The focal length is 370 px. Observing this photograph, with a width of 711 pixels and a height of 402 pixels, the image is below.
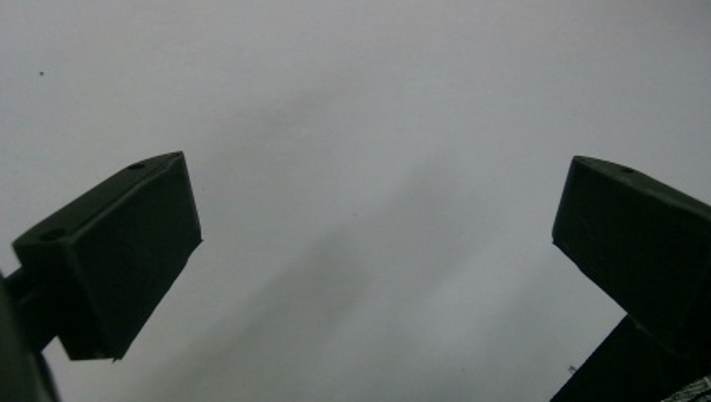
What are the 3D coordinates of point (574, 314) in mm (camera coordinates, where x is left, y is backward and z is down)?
(-89, -147, 46)

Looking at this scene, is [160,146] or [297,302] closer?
[297,302]

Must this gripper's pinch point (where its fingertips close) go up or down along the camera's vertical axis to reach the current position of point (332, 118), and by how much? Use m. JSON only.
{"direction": "up", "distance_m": 0.035}

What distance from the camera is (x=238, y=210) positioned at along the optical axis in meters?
0.155

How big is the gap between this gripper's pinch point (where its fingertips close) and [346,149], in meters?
0.065

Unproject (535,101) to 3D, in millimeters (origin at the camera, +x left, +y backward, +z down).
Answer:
(-93, -186, -52)

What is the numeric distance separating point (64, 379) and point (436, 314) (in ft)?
0.444

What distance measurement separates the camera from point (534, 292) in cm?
14.9

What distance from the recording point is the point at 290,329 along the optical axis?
138 millimetres

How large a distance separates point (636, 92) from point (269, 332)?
219 mm

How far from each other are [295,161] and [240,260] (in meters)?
0.050

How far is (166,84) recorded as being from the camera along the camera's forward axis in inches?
6.97

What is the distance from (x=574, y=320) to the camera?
0.478 ft

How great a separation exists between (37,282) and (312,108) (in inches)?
5.41

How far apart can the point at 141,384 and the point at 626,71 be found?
0.893 feet

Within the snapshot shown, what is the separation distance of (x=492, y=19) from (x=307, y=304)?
0.185m

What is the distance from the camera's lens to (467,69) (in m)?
0.192

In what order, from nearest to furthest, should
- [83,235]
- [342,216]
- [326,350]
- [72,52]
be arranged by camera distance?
[83,235], [326,350], [342,216], [72,52]

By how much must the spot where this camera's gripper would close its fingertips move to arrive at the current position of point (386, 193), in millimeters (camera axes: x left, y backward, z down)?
(-9, -54, 1)

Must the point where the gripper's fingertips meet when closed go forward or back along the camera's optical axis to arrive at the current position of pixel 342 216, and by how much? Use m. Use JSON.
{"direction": "forward", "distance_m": 0.049}

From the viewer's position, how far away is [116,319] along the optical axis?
0.063 m

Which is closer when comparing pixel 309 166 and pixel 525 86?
pixel 309 166

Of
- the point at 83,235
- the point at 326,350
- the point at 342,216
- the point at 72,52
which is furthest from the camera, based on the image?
the point at 72,52

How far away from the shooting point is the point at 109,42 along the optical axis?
185 mm

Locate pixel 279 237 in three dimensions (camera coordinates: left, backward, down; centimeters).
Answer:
(3.2, -15.1, 1.5)

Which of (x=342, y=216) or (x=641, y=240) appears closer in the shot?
(x=641, y=240)

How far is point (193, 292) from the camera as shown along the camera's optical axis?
14.1cm
